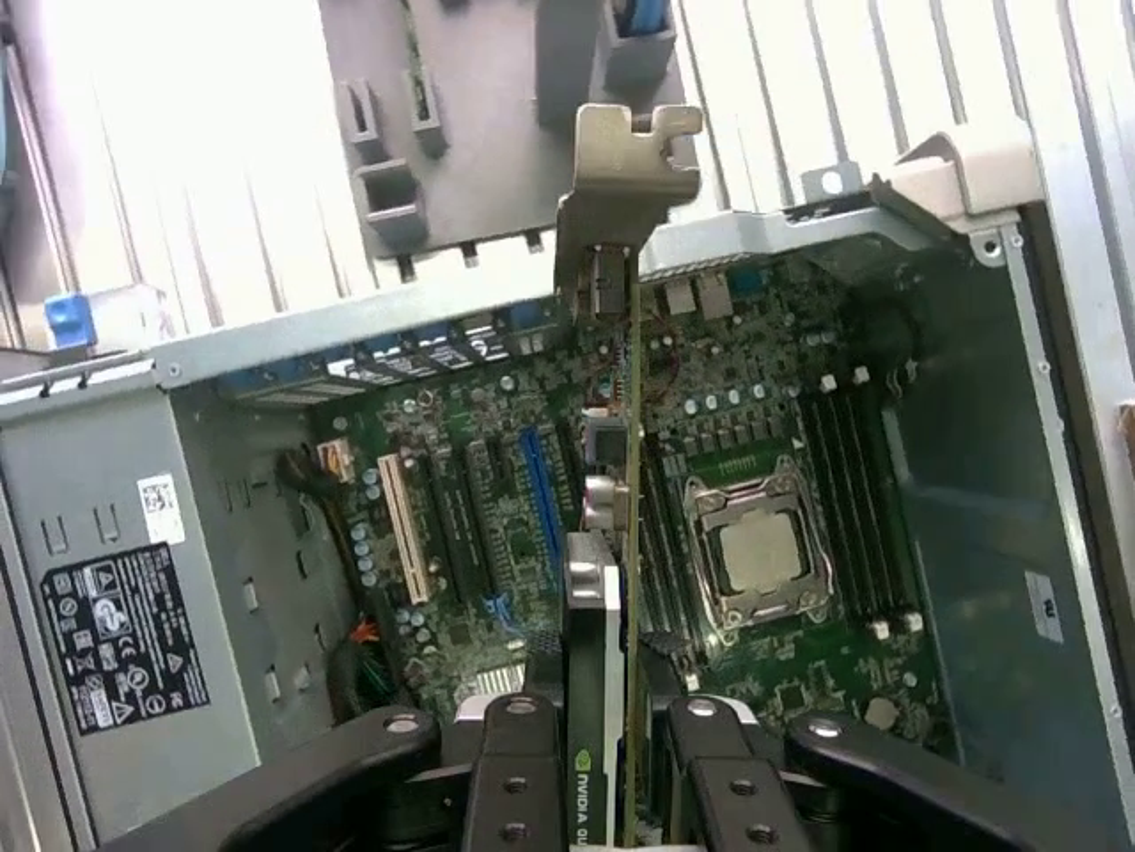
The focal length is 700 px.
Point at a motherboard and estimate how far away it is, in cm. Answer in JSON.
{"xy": [782, 595], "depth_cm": 41.0}
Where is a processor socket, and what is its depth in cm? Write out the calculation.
Position in the image: (763, 563)
Edge pixels: (743, 482), (776, 619)
Apparent size = √((776 - 743)² + (619 - 482)²) = 141 px
Actual size ≈ 8.3 cm
Depth = focal length · actual size / apparent size = 700 · 8.3 / 141 = 41.2 cm
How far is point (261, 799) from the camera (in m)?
0.081
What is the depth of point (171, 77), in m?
0.425
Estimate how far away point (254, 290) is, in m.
0.426
